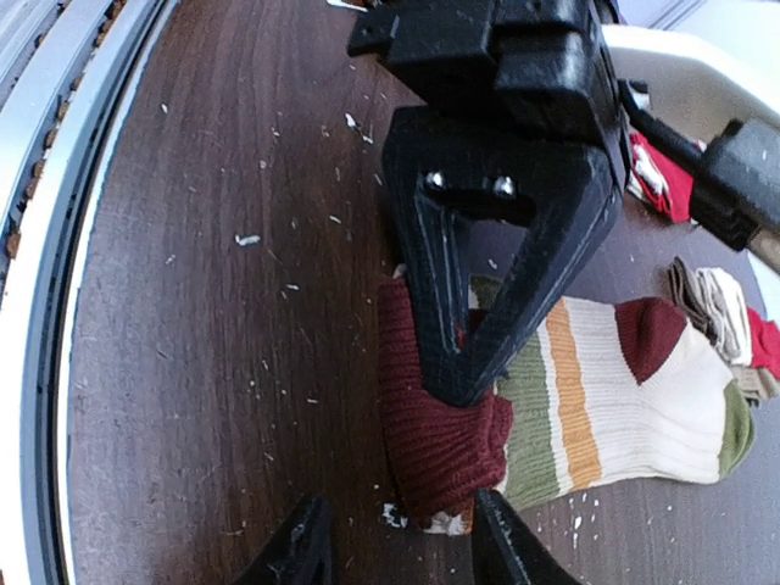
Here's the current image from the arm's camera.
The axial distance from the jaws to the sock near <622, 393> is 0.08 meters.
Relative to my fingers, the sock near <622, 393> is on my right.
